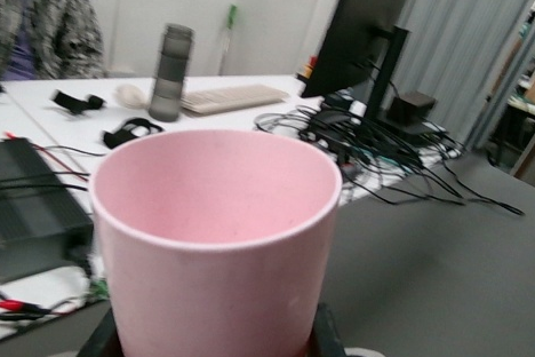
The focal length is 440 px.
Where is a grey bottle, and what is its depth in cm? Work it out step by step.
Pixel: (177, 42)
Opposite edges: (162, 121), (180, 25)
Apparent size = sqrt((180 - 162)^2 + (121 - 25)^2) = 98 px
True size: about 21.8 cm
Depth = focal length * true size / apparent size = 440 * 21.8 / 98 = 97.9 cm
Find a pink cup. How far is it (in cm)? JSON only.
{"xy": [215, 220], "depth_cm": 15.7}
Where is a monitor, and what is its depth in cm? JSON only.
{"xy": [362, 42], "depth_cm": 106.5}
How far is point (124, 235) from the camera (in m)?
0.094
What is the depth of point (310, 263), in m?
0.104
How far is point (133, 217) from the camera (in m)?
0.138
